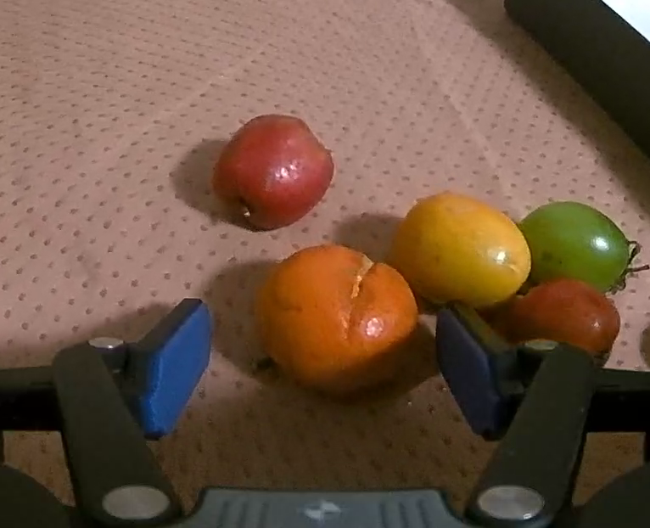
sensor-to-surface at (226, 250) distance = 7.5 in
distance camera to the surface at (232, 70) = 9.6 in
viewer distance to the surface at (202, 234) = 7.7 in
